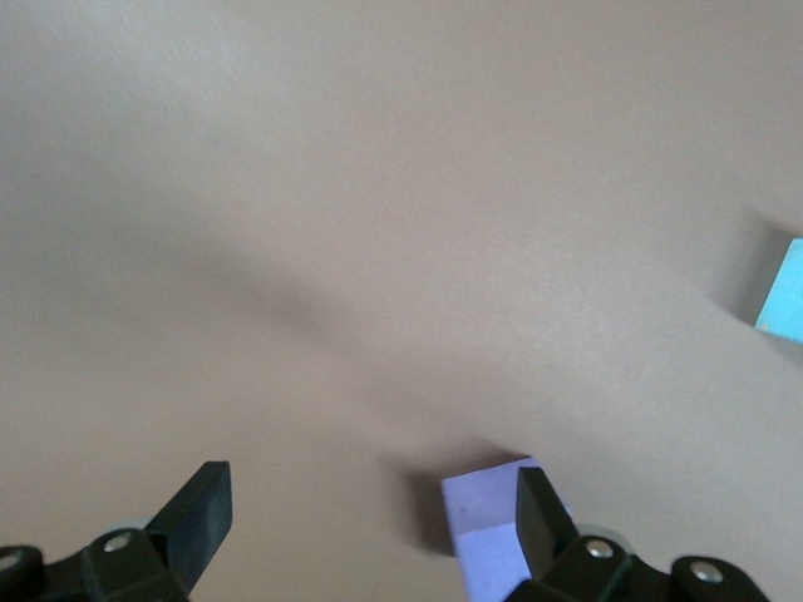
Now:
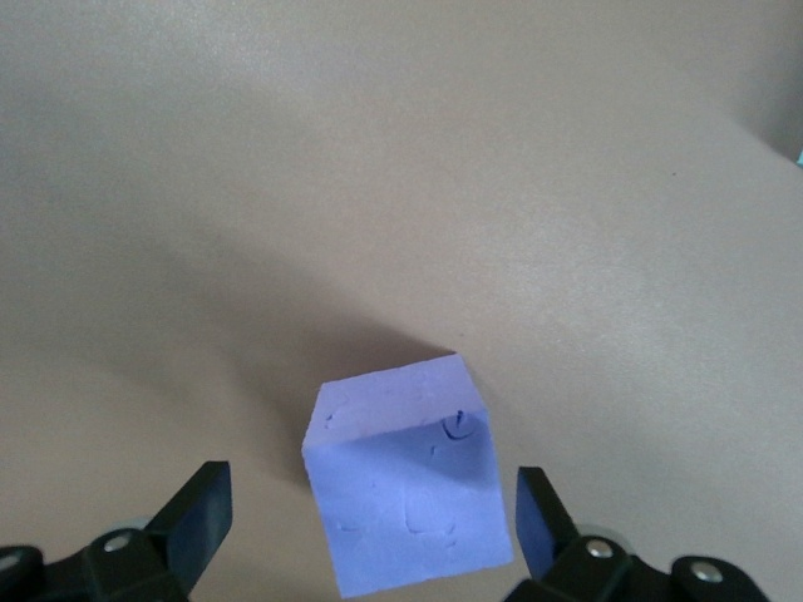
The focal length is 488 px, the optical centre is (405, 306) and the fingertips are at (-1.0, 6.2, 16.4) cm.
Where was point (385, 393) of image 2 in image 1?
[495, 491]
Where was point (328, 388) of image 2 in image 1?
[448, 484]
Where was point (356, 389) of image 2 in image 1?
[471, 486]
